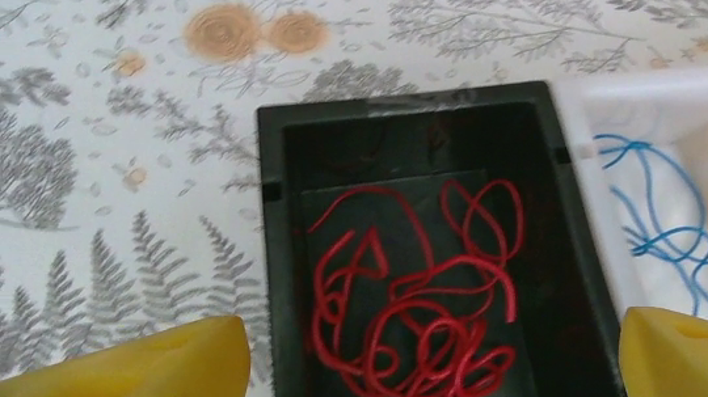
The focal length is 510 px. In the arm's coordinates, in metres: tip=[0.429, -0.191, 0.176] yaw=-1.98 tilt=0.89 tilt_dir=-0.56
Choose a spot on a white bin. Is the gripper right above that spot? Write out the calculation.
White bin: at (681, 97)
Spot straight below the gripper: (374, 363)
Offset right in the image ≈ 0.134 m
Offset up in the image ≈ 0.109 m
Image right, in the arm's axes = (cos(yaw), sin(yaw)) = (cos(-1.98), sin(-1.98)) = (-0.398, -0.917)
Image up, in the arm's axes = (-sin(yaw), cos(yaw)) = (0.917, -0.398)
Move = offset right · image right + offset up · image up = 0.134 · (-0.398, -0.917) + 0.109 · (0.917, -0.398) = (0.047, -0.166) m
Goal = tip + move = (0.429, -0.191) + (0.047, -0.166) = (0.476, -0.357) m
Length of the move = √(0.047² + (-0.166)²) = 0.173 m
Lined up (within 0.02 m)? 0.173 ≥ 0.02, so no
